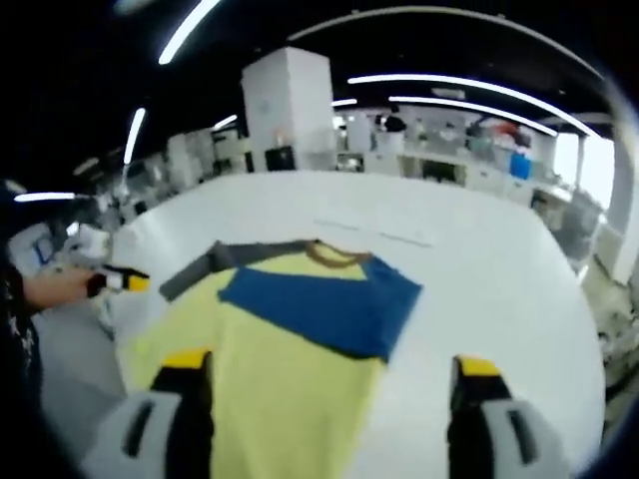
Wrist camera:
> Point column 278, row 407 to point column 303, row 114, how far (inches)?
approximately 120.1 in
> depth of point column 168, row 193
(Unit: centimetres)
approximately 413.5 cm
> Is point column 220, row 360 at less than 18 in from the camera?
yes
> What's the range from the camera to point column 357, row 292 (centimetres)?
approximately 30.5 cm
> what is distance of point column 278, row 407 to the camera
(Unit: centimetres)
approximately 17.1 cm
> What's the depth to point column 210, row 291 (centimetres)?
approximately 33.3 cm
